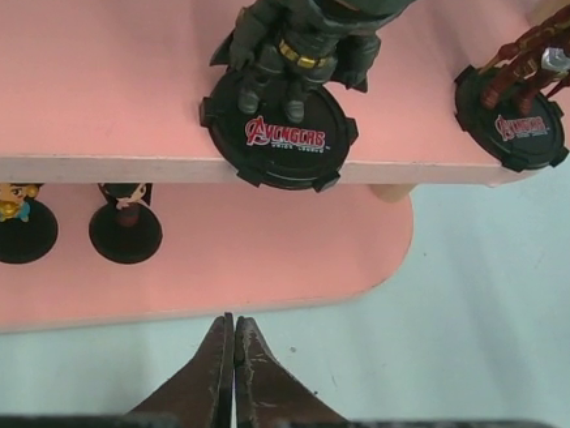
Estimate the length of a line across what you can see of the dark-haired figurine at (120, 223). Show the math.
True size ~ 4.4 cm
Endpoints: (90, 223), (159, 223)
Size in the image = 159 - 90 = 69 px
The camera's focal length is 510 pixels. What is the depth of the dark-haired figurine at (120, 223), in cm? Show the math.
Distance from the camera = focal length * true size / size in the image = 510 * 4.4 / 69 = 32.5 cm
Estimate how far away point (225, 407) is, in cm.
8.5
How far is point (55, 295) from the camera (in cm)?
30.5
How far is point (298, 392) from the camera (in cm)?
8.9
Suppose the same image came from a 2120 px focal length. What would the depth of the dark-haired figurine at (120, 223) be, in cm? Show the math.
Distance from the camera = focal length * true size / size in the image = 2120 * 4.4 / 69 = 135.2 cm
